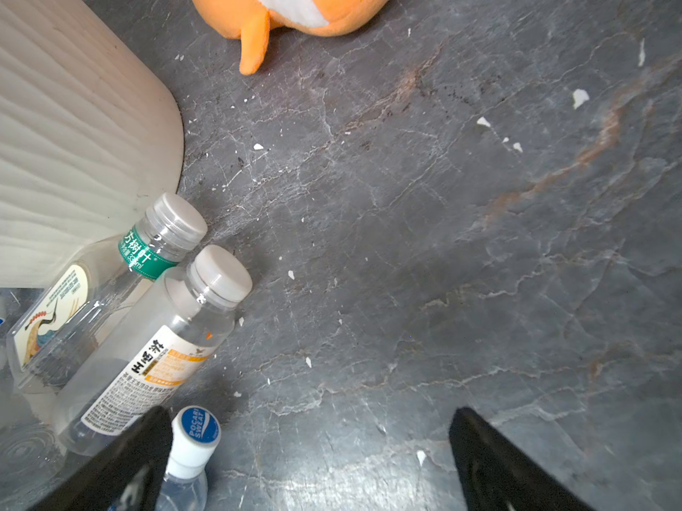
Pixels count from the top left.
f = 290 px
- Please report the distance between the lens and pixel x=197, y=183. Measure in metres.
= 0.241
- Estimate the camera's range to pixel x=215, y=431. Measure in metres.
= 0.170
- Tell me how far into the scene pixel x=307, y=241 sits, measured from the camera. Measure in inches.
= 8.0
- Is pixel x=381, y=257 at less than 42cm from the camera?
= Yes.
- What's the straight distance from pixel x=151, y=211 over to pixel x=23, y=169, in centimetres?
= 6.6
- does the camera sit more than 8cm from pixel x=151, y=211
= Yes.
